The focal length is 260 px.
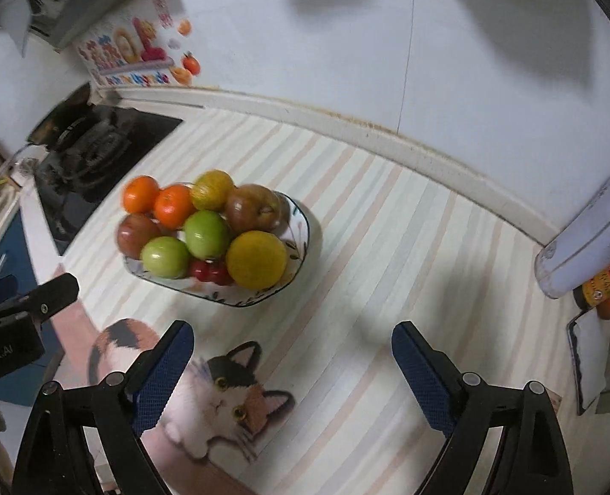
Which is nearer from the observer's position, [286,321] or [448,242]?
[286,321]

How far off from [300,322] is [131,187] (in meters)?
0.29

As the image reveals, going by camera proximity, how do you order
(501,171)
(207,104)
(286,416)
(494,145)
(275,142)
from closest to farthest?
(286,416), (494,145), (501,171), (275,142), (207,104)

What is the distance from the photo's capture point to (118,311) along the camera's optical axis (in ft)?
0.99

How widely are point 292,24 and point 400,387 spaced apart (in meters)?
0.47

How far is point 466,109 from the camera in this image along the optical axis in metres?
0.25

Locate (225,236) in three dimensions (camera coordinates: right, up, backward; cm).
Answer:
(-9.2, 1.3, -29.6)

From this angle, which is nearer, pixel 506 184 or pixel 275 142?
pixel 506 184

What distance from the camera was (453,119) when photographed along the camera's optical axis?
0.27 m

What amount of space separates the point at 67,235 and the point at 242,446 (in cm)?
51.7

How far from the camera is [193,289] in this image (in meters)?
0.29

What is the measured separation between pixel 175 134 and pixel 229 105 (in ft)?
0.43

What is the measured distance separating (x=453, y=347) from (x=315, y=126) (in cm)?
39.0

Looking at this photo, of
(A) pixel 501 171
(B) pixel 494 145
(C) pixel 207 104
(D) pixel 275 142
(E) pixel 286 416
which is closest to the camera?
(E) pixel 286 416

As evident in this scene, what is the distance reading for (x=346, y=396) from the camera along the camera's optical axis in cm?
24.0

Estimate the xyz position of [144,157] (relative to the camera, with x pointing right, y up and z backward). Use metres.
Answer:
(-0.336, 0.192, -0.457)

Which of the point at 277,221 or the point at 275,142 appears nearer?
the point at 277,221

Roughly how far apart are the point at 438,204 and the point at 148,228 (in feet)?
1.30

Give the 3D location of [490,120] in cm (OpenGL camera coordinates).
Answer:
(23.1, 15.6, -23.6)

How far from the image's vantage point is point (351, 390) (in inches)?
9.58

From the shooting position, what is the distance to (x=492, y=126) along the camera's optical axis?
0.24 meters

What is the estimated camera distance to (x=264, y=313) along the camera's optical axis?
29.0cm

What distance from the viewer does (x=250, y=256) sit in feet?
0.83
